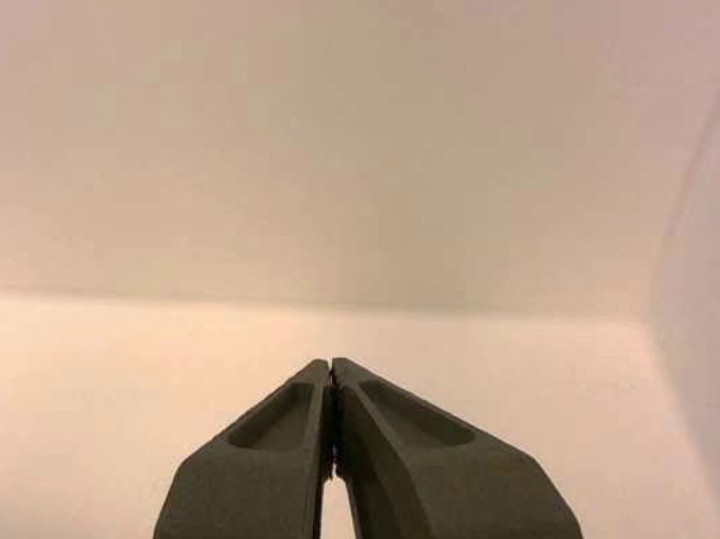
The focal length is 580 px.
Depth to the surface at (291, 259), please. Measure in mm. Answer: About 635 mm
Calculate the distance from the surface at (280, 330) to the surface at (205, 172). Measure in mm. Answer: About 202 mm
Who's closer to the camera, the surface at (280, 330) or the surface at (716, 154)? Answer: The surface at (716, 154)
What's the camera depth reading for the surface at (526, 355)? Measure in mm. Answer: About 641 mm
